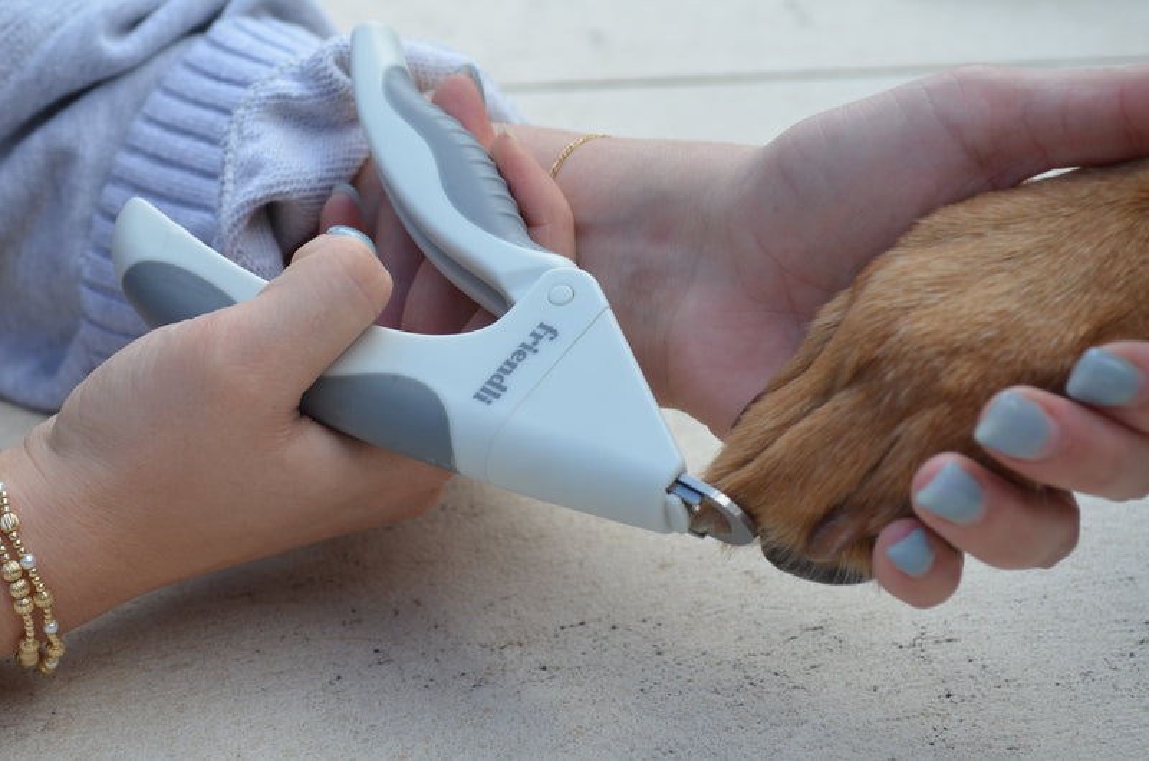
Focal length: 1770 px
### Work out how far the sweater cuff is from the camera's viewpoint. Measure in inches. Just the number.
16.8

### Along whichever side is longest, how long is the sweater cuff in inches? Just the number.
3.8

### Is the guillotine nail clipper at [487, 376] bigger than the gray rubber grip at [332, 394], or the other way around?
guillotine nail clipper

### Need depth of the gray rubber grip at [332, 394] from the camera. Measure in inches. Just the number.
13.4

